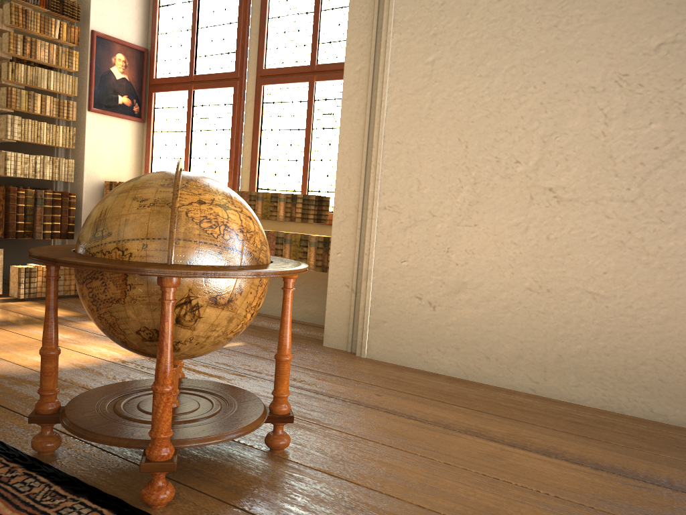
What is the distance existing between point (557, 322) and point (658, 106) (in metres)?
1.64

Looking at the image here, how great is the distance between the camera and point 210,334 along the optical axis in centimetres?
264

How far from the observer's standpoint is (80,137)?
7585mm

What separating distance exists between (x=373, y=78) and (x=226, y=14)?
3.07 m

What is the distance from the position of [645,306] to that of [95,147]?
6.64m

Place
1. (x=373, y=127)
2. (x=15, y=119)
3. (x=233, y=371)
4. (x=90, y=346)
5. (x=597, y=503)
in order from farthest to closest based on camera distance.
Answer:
1. (x=15, y=119)
2. (x=373, y=127)
3. (x=90, y=346)
4. (x=233, y=371)
5. (x=597, y=503)

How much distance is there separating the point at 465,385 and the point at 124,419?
2.75 meters

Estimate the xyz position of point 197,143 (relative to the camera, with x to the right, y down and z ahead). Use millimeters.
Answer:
(-1894, -1631, 7723)

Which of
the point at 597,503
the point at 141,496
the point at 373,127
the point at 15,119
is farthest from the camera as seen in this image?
the point at 15,119

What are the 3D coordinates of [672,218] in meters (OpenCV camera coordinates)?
(2.23, -0.34, 4.01)

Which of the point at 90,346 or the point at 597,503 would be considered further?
the point at 90,346

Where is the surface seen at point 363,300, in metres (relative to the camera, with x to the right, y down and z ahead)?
(0.18, 0.28, 5.33)

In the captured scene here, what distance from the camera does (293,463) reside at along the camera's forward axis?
9.63 feet

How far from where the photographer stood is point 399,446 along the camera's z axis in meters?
3.27

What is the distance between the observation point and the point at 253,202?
6431 mm

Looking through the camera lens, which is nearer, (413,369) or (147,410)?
(147,410)

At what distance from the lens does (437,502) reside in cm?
265

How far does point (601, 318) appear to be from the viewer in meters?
4.27

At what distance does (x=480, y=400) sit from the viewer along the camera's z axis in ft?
14.0

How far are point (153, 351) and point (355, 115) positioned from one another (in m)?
3.42

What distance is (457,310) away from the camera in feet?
15.9

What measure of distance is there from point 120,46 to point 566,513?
762 cm

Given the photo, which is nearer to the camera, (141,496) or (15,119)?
(141,496)
